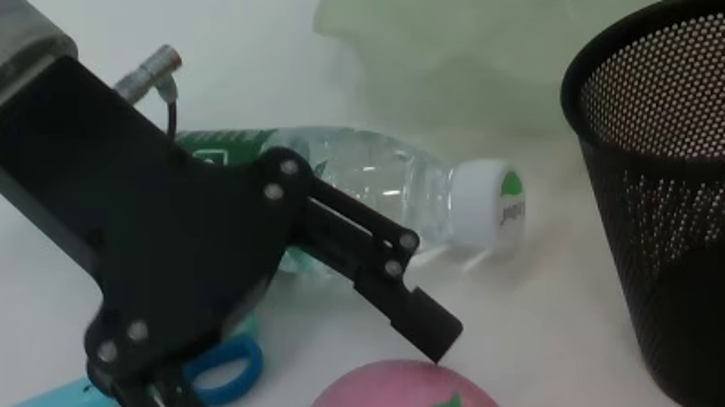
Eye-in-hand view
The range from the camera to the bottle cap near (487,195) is 39 centimetres.
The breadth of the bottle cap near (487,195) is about 3 centimetres.
